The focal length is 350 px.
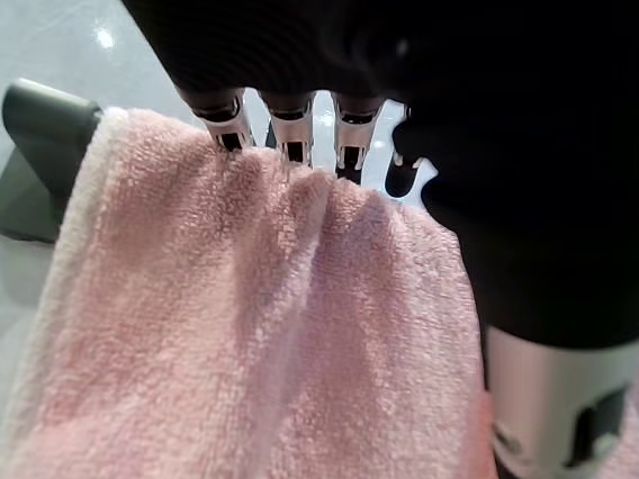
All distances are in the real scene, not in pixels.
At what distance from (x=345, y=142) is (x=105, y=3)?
18.0 centimetres

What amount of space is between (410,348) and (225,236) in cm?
8.8

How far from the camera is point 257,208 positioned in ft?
0.462

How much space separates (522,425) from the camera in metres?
0.069

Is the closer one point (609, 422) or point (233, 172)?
point (609, 422)

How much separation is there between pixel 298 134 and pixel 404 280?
74 millimetres

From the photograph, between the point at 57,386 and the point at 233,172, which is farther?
the point at 233,172

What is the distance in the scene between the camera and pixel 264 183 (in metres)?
0.144

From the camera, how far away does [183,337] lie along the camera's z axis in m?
0.125

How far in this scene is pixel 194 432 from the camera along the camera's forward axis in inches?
4.50

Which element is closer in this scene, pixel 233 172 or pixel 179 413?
pixel 179 413

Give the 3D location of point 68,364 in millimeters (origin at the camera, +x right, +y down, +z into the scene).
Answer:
(-77, 39, 111)

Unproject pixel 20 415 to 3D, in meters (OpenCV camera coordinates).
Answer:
(-0.087, 0.051, 0.104)

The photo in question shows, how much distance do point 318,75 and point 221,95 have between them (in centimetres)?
3.4

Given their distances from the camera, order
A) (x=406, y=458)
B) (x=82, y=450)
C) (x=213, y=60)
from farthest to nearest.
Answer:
(x=406, y=458) → (x=82, y=450) → (x=213, y=60)

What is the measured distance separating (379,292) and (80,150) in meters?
0.121

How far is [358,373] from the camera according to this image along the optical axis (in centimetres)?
14.1

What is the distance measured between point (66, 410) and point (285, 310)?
0.242 ft

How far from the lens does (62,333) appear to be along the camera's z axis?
111mm

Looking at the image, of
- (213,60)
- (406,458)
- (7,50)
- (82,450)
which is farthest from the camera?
(7,50)

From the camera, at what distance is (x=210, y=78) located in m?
0.088

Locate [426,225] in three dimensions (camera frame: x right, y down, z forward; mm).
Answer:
(48, -6, 156)

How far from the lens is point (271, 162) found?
14.8 centimetres
